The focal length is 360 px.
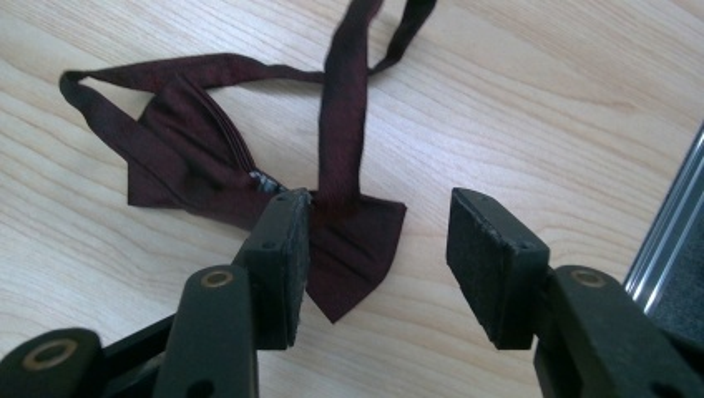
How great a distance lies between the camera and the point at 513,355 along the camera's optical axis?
0.566 ft

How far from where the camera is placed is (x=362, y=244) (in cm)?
16.0

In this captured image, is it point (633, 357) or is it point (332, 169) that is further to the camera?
point (332, 169)

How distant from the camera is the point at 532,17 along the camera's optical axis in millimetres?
166

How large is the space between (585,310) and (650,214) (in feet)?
0.511

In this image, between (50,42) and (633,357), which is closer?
(633,357)

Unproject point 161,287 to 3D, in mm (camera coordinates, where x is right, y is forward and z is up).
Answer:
(-84, 161, -39)

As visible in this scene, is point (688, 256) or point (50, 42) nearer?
point (50, 42)

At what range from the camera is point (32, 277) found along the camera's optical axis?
0.516 ft

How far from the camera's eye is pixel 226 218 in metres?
0.156

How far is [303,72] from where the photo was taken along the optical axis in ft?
0.521

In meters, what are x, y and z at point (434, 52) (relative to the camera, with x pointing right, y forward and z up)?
(0.038, 0.164, 0.067)

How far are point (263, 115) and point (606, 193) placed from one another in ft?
0.546

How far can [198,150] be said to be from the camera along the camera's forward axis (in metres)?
0.154

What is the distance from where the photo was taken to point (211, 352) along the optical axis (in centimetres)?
5.2

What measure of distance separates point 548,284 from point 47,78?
20.1 centimetres

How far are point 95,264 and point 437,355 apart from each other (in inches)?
6.35
